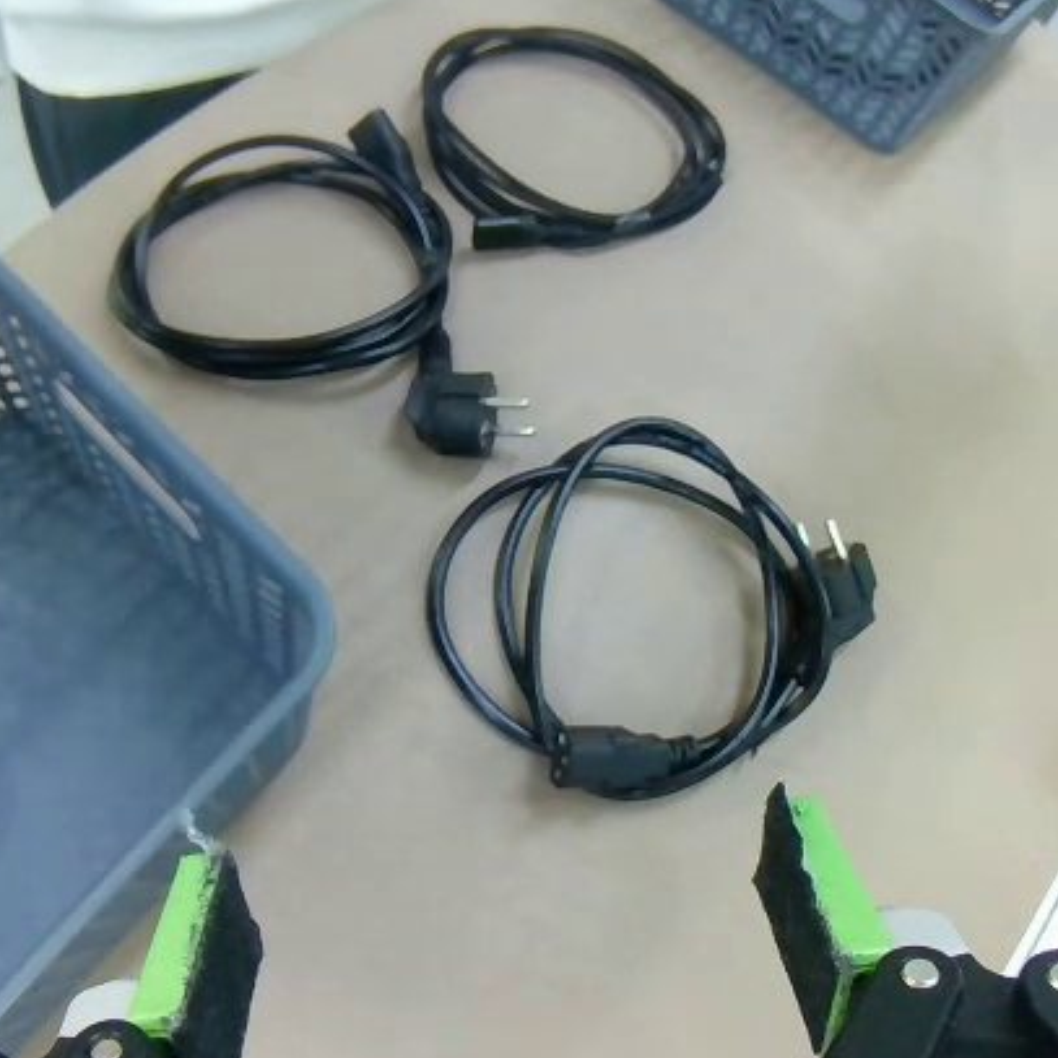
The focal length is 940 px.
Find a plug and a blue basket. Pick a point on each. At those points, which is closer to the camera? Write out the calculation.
Plug: pixel (453, 406), depth ≈ 38.5 cm
Blue basket: pixel (9, 640), depth ≈ 34.8 cm
Compare the depths: 34.8 < 38.5
Closer to the camera: blue basket
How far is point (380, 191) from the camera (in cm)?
42.9
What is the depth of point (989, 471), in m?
0.463
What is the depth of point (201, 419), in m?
0.394
